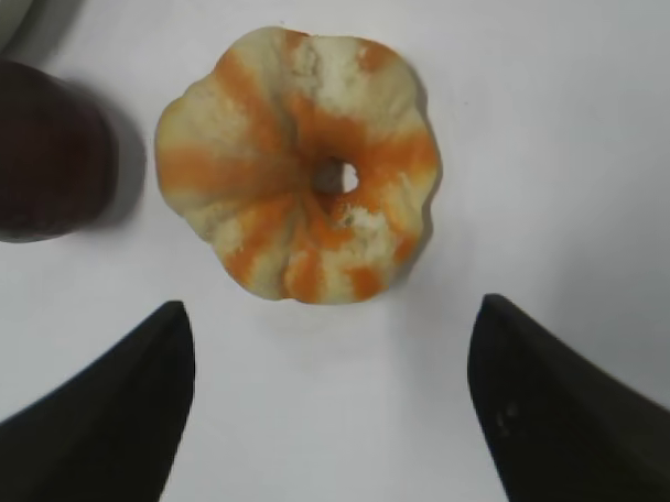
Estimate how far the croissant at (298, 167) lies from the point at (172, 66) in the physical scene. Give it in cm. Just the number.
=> 8.1
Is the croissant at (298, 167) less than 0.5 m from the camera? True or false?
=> true
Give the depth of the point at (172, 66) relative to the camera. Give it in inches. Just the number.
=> 8.9
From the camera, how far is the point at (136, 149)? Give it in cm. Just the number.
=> 23.9
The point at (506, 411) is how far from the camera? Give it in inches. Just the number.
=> 4.0
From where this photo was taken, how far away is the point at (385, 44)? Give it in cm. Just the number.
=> 20.0
